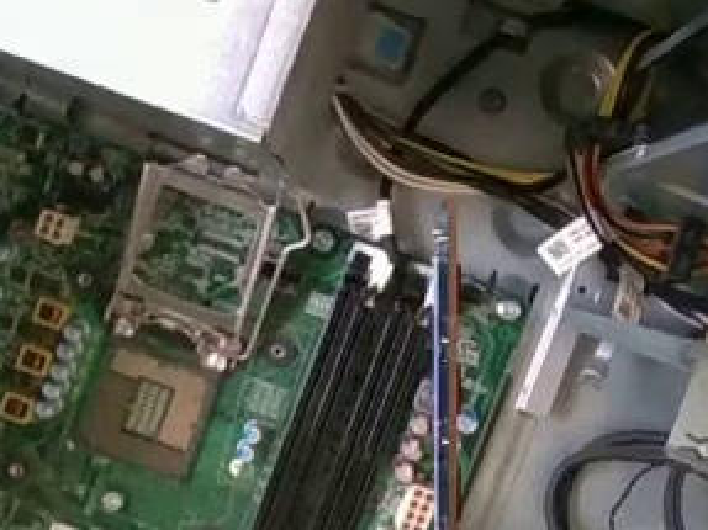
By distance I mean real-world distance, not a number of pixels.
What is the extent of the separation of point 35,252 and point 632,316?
0.212 m

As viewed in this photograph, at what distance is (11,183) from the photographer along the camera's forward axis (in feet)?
1.172

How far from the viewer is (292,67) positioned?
0.709ft

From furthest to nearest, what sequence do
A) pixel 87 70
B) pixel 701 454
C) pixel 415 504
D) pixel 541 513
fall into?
pixel 541 513 → pixel 415 504 → pixel 701 454 → pixel 87 70

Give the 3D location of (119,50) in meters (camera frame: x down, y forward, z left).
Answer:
(-0.046, 0.214, 0.051)

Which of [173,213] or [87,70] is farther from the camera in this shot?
[173,213]

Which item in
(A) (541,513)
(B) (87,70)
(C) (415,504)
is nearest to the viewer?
(B) (87,70)

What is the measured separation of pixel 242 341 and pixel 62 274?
7.0 cm

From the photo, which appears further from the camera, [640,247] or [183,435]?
[183,435]

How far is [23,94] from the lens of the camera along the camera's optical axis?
1.201 feet

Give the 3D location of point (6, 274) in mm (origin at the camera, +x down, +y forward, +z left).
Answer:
(4, 357, 127)

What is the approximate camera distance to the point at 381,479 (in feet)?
1.160

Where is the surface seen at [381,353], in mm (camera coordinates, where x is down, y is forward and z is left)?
(32, 351, -10)

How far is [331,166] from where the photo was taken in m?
0.365

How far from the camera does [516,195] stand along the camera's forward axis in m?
0.354

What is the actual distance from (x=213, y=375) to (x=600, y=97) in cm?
17.7

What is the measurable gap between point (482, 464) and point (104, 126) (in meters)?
0.190

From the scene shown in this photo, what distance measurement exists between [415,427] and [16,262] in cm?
15.7

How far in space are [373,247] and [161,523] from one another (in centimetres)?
12.9

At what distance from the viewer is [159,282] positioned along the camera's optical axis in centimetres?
35.5

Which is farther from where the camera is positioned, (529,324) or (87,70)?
(529,324)

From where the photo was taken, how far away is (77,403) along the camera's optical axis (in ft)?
1.173

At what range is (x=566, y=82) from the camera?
36.6 cm
